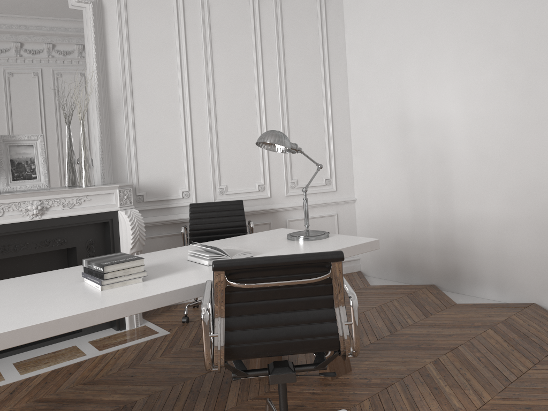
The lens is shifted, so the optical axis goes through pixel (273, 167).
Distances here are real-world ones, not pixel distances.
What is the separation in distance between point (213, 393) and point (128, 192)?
1781 mm

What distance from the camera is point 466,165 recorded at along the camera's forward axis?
412 centimetres

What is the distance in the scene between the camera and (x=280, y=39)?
15.7ft

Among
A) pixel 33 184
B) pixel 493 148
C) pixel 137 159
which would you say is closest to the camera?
pixel 33 184

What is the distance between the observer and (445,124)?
4.24m

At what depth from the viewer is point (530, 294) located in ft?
12.4

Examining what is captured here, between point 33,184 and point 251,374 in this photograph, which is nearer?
point 251,374

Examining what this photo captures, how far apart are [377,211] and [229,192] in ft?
5.09

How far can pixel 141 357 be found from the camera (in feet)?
10.4

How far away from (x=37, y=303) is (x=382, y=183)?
3.60 m

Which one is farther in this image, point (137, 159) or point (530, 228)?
point (137, 159)

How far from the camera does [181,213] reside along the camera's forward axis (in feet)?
14.3

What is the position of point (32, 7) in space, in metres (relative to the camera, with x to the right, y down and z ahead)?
(-1.89, -1.25, 3.70)

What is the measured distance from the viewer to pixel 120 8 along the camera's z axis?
164 inches

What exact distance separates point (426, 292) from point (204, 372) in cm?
223

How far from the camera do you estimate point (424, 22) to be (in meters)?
4.35

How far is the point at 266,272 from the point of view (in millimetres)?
1728

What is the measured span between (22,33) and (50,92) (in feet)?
1.57

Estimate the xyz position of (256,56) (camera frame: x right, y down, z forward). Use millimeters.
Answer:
(-177, -1084, 4657)

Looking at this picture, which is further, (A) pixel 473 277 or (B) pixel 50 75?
(A) pixel 473 277

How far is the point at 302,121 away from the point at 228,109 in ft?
2.63

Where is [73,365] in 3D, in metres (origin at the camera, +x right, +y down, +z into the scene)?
(-1.31, 1.30, 3.10)

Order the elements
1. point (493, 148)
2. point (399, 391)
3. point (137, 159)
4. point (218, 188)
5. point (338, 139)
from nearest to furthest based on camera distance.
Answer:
point (399, 391)
point (493, 148)
point (137, 159)
point (218, 188)
point (338, 139)
